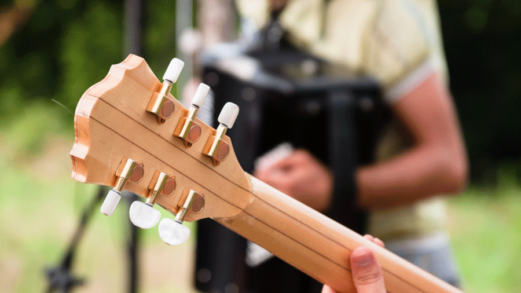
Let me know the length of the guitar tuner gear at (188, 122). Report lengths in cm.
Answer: 5.7
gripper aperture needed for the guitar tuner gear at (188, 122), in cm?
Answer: 1.9
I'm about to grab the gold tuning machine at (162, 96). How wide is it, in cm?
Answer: 2.0
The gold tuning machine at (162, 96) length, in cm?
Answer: 5.6
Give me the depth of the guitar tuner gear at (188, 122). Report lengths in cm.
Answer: 64.1
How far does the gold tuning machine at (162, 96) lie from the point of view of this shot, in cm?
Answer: 62.5
